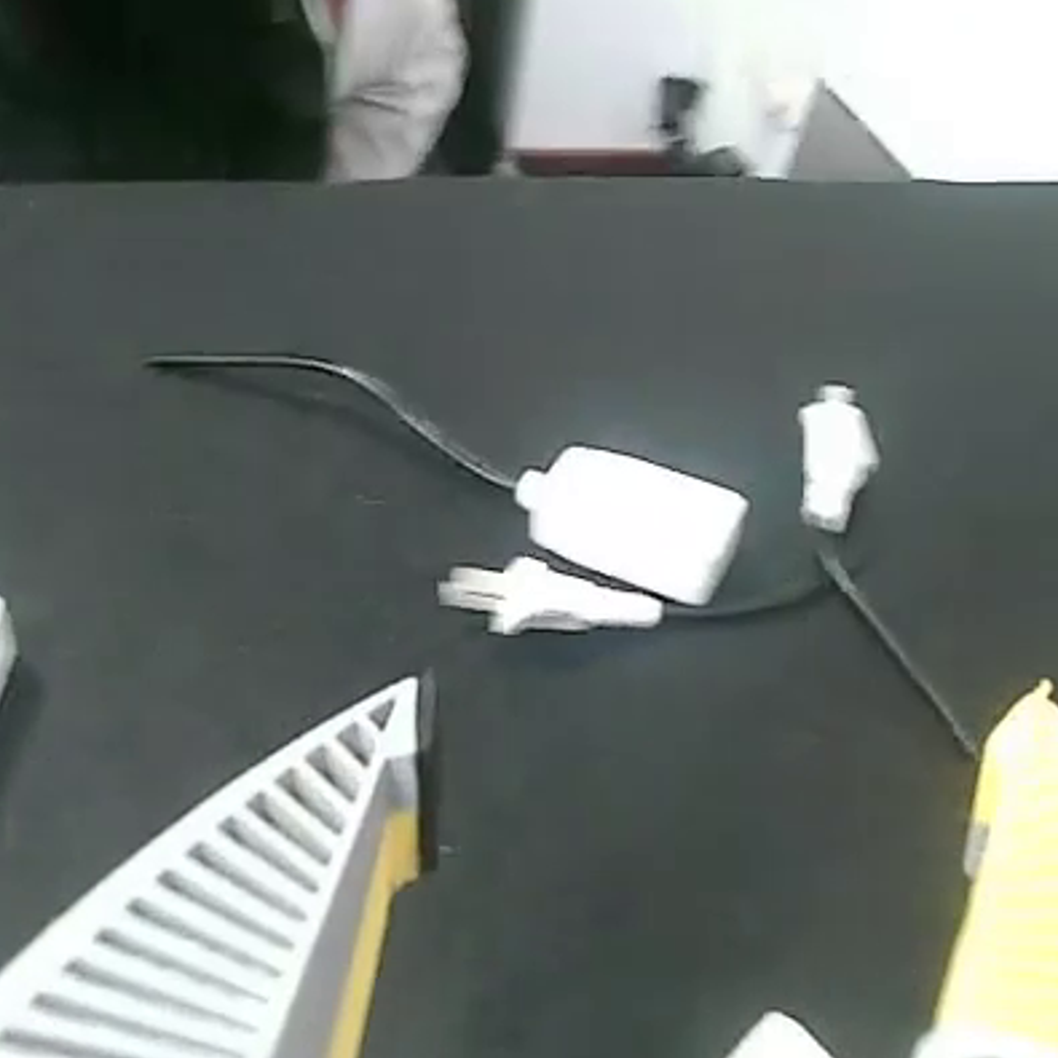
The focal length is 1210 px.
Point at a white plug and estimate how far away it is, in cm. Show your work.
Location: (842, 454)
Edges: (804, 459), (877, 459)
Apparent size = 877 - 804 = 73 px
Real size ≈ 2.1 cm
Depth = focal length × real size / apparent size = 1210 × 2.1 / 73 = 34.8 cm
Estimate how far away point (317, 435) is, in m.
0.354
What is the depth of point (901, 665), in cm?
31.5
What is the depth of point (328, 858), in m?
0.102
